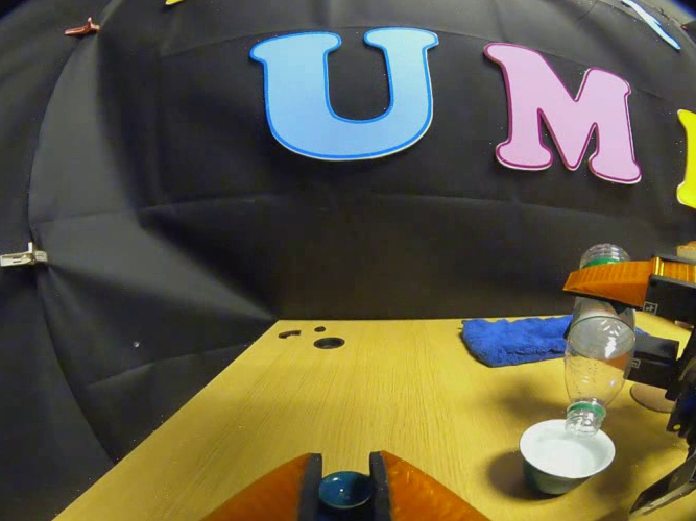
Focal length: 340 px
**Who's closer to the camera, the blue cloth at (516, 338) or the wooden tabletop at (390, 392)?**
The wooden tabletop is closer.

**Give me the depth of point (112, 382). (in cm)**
51.3 cm from the camera.

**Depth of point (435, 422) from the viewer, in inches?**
Maybe 12.1 in.

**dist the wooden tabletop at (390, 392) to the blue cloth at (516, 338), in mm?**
That's roughly 236 mm.

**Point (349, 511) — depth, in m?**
Approximately 0.073 m.

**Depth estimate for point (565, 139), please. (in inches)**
The depth is 19.5 in.

